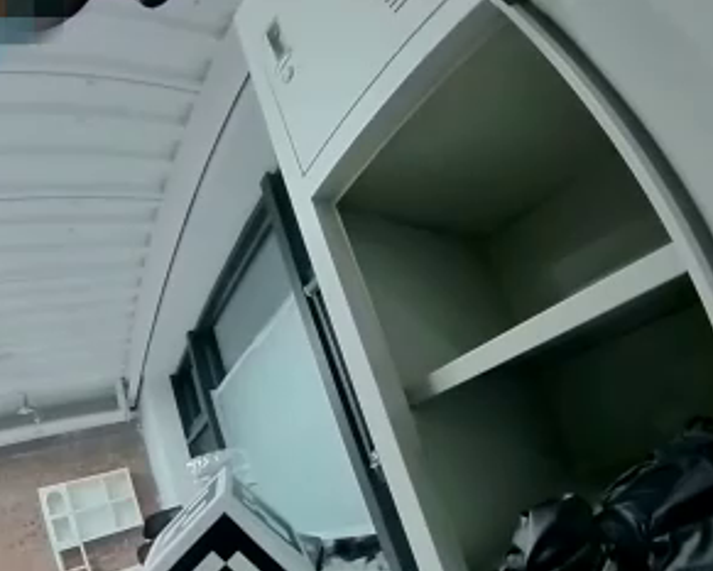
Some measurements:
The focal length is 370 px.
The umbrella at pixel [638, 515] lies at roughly 183 millimeters from the camera.
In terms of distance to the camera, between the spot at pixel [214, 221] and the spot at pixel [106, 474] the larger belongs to the spot at pixel [106, 474].
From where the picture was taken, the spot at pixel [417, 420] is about 332 millimeters away.
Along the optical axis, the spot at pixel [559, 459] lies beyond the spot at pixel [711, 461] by 302 millimeters.
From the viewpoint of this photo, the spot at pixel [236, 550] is 131 millimeters away.
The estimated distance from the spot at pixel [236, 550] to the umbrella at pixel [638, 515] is 266 millimeters.
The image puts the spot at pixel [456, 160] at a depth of 425 millimeters.
